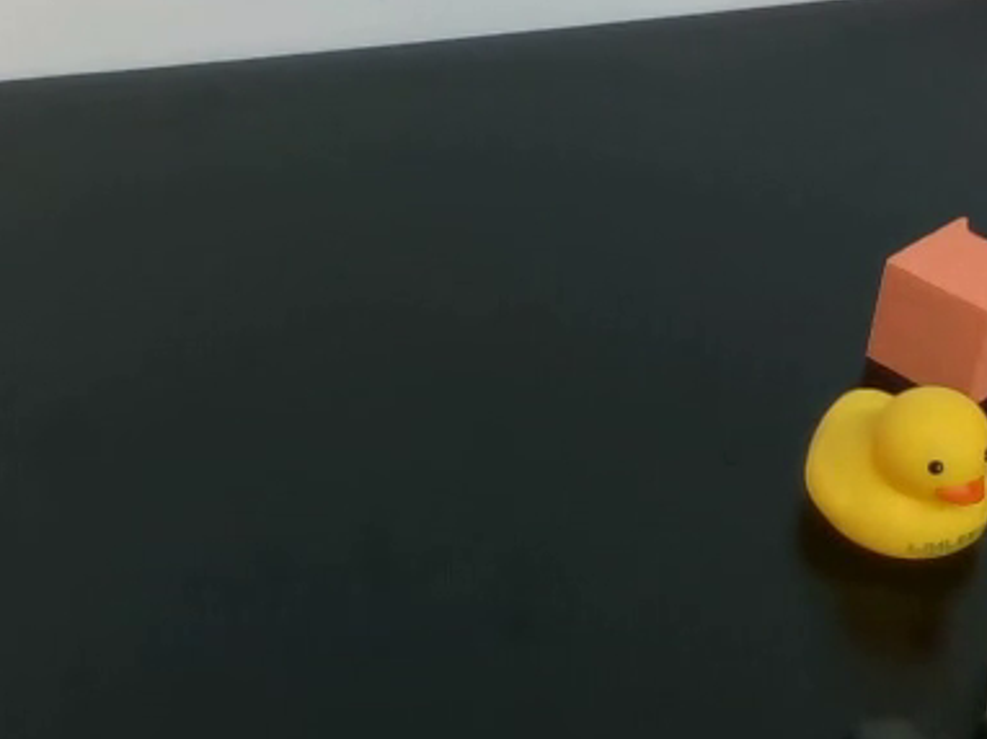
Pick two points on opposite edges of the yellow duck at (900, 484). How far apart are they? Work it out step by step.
Physical span ≈ 4.6 cm
Edges: (900, 394), (900, 556)
Apparent span = 556 − 394 = 162 px
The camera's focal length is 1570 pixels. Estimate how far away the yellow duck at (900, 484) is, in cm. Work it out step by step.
Depth = focal length × physical span / apparent span = 1570 × 4.6 / 162 = 44.6 cm
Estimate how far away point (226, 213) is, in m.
0.610
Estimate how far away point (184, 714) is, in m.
0.413
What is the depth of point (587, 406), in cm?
50.7
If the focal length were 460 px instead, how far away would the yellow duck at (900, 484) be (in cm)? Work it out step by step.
Depth = focal length × physical span / apparent span = 460 × 4.6 / 162 = 13.1 cm
